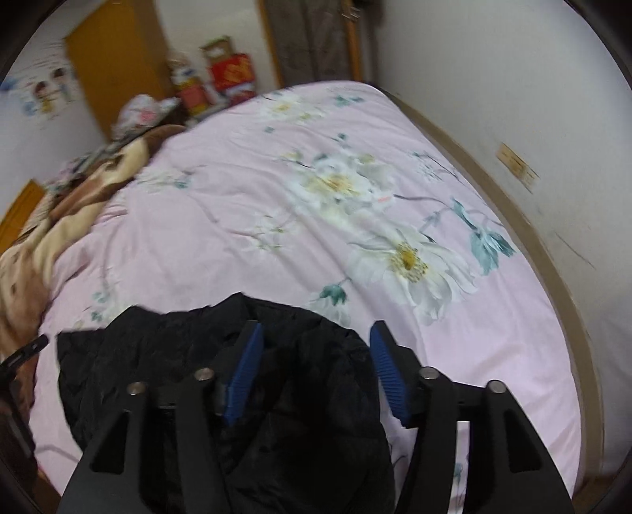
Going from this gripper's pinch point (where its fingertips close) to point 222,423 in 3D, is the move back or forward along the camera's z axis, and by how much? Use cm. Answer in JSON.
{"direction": "back", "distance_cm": 6.9}

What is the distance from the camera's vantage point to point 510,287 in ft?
0.726

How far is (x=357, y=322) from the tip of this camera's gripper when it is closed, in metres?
0.162

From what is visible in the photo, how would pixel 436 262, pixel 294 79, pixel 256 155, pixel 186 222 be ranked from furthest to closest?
1. pixel 294 79
2. pixel 256 155
3. pixel 186 222
4. pixel 436 262

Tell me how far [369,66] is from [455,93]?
4.682ft

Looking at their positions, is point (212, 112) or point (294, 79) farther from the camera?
point (294, 79)

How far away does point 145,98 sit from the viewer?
1108 mm

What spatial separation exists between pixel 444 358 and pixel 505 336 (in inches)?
3.09

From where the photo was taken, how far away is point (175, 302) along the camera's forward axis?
0.361 meters

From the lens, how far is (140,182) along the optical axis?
0.593 m

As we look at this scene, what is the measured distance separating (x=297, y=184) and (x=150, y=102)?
1.716 meters

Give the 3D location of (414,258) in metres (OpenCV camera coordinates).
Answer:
(0.121, -0.009, 0.274)

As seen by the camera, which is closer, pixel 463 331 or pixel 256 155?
pixel 463 331

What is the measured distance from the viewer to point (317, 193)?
1.305ft

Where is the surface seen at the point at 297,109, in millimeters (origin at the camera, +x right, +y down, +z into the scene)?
(-54, -516, 682)

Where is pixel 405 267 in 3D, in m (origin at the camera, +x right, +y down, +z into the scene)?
(0.109, 0.002, 0.274)

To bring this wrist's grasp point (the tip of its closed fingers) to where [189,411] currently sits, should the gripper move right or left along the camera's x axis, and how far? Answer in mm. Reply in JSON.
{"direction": "left", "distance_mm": 37}

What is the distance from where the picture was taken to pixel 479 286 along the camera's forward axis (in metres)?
0.232

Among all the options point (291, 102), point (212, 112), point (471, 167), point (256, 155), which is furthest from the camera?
point (212, 112)

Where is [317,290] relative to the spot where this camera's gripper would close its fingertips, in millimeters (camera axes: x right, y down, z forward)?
(4, -4, 188)

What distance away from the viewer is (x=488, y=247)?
0.252 metres

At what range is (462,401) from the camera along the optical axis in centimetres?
6.1

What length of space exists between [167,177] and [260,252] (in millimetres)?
491

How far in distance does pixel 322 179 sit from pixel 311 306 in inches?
9.13

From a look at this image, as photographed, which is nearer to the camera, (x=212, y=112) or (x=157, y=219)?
(x=157, y=219)

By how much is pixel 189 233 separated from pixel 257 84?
229.0cm

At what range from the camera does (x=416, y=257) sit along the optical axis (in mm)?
273
